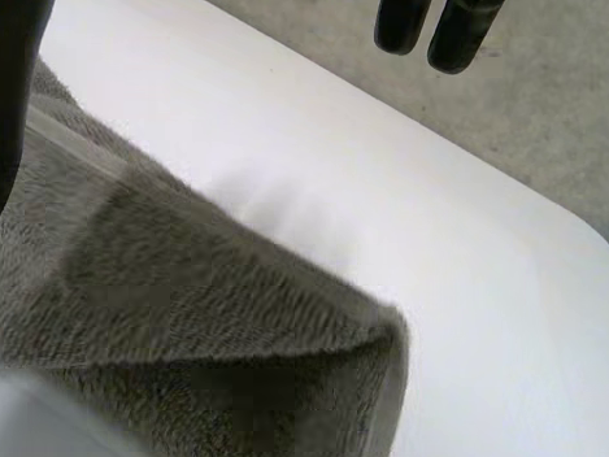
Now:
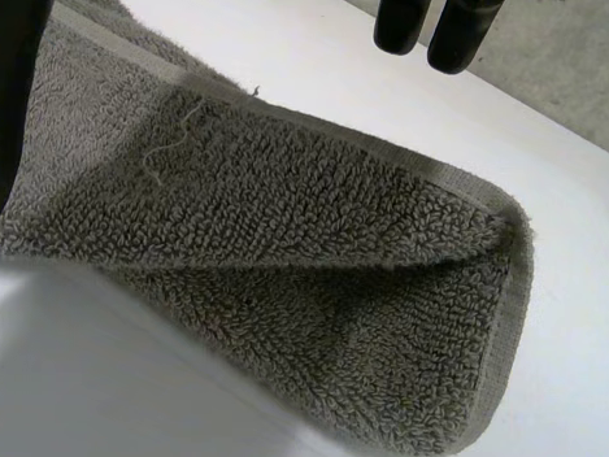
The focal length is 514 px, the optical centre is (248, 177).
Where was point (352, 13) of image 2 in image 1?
[301, 66]
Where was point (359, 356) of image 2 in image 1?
[258, 441]
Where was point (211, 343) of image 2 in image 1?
[125, 430]
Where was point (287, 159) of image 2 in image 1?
[192, 262]
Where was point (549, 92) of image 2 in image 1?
[488, 140]
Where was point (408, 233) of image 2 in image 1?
[297, 331]
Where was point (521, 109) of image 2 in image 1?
[462, 156]
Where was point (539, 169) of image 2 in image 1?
[473, 219]
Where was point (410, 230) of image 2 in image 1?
[299, 329]
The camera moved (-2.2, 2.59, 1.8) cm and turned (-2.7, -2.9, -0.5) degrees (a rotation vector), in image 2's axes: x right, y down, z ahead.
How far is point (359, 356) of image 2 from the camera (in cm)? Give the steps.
Match in image 1: (258, 441)
Lens distortion: small
With the camera's turn undone = (258, 441) rotated by (2.7, 2.9, 0.5) degrees = (281, 412)
Parallax in x = 281 − 359 = -78 px
Pixels from centre = 281 − 248 = 33 px
Depth = (focal length × move right − pixels from centre × move ahead) / parallax = (514 × (-2.2) − 33 × 1.8) / (-78) = (-1130.8 − 59.4) / (-78) = -1190.2 / (-78) = 15.3 cm
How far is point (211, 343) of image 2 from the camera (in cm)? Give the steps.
Match in image 1: (125, 430)
Lens distortion: small
With the camera's turn undone = (125, 430) rotated by (2.7, 2.9, 0.5) degrees = (153, 397)
Parallax in x = 153 − 211 = -58 px
Pixels from centre = 153 − 248 = -95 px
Depth = (focal length × move right − pixels from centre × move ahead) / parallax = (514 × (-2.2) − (-95) × 1.8) / (-58) = (-1130.8 − (-171)) / (-58) = -959.8 / (-58) = 16.5 cm
